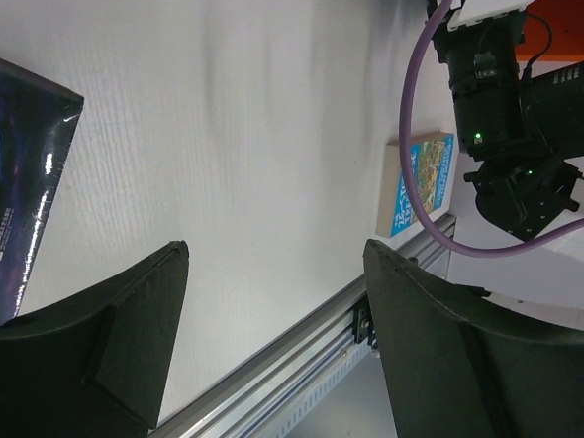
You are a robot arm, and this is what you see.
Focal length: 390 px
Advance the TCP 0.03 meters along its approach direction: would it remain short of the dark purple book? Reply YES or NO.
Answer: YES
How far is the dark purple book displaced sideways from the gripper fingers (metres)? No need to be exact.
Answer: left 0.12 meters
